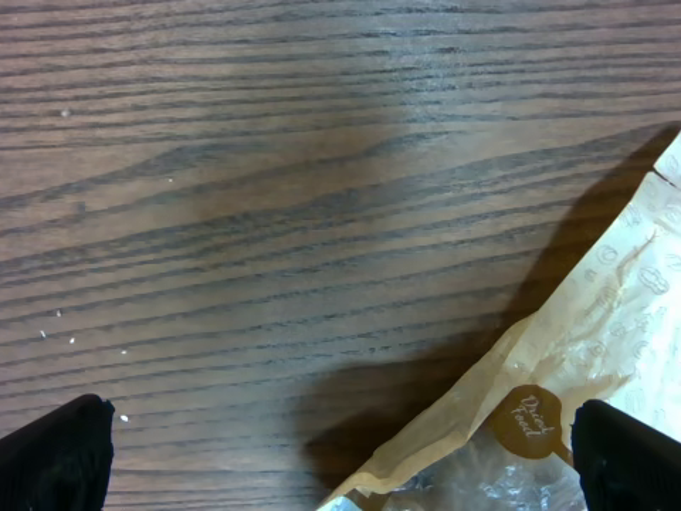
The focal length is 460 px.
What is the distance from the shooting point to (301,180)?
0.510 ft

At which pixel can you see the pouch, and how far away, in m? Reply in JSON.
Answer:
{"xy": [641, 327], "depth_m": 0.132}

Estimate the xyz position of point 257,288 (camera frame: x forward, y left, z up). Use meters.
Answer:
(0.166, 0.029, -0.012)

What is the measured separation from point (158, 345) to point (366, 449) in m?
0.090

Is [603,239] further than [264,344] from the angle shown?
No

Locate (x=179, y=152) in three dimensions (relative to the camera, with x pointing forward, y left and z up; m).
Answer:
(0.154, 0.053, 0.034)

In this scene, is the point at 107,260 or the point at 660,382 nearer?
the point at 660,382

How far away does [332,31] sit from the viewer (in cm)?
14.3

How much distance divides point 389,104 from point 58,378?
0.158 metres

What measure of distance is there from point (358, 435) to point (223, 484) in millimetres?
60

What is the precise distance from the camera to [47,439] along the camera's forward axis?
0.077 metres

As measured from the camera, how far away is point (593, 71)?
0.471 feet

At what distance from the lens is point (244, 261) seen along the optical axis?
0.535 feet

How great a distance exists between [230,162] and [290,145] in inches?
0.82

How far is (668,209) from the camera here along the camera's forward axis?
12.7cm

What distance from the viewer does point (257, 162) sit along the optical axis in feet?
0.505

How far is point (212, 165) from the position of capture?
0.507 feet
